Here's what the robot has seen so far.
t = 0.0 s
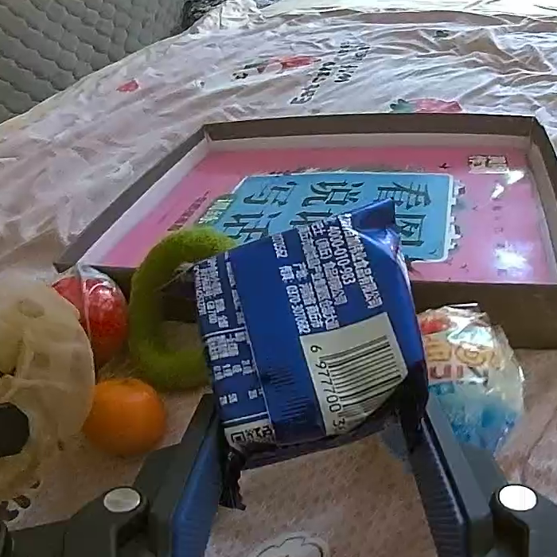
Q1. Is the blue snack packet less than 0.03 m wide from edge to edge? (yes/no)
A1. no

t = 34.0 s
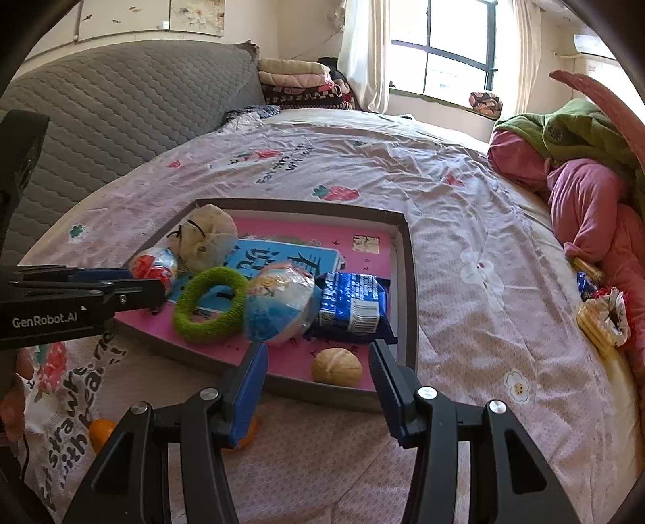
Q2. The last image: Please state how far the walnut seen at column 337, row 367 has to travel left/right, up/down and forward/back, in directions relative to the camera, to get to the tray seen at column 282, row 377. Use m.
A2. left 0.032 m / down 0.006 m / back 0.004 m

